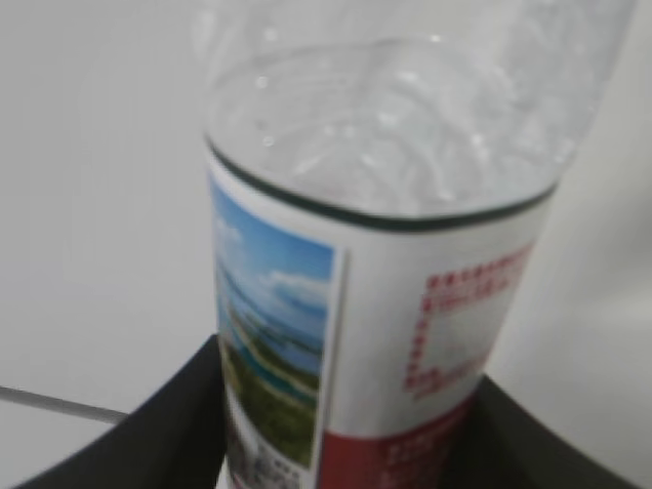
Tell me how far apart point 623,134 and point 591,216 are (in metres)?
0.03

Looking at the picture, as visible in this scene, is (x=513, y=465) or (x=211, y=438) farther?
(x=211, y=438)

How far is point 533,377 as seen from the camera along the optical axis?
199mm

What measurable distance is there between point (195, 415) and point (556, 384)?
0.488 feet

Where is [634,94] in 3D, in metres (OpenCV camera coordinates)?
(0.118, -0.057, 0.194)

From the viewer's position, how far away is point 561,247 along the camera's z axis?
8.06 inches

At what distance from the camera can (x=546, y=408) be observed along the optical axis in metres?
0.19

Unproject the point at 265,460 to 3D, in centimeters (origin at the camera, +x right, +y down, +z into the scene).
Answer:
(-1.0, 3.4, 8.1)

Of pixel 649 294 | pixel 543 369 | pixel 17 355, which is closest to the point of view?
pixel 649 294

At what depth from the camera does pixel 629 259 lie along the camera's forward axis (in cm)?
17.5

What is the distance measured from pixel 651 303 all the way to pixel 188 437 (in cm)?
15.0

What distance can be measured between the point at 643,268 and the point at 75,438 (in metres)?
0.34

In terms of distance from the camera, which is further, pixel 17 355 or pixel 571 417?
pixel 17 355

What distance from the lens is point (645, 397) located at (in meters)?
0.16

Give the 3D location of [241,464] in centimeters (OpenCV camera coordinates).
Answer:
(-1.5, 3.8, 8.9)

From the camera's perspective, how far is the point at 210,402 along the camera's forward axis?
0.10 metres

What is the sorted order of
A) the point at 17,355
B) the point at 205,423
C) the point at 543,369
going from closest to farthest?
the point at 205,423, the point at 543,369, the point at 17,355

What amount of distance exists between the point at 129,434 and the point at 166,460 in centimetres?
1.0

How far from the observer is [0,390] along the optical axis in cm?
32.5

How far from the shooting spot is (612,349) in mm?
171

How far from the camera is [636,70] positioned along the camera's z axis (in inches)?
7.71

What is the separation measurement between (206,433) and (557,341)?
0.484 ft

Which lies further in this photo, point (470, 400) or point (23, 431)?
point (23, 431)
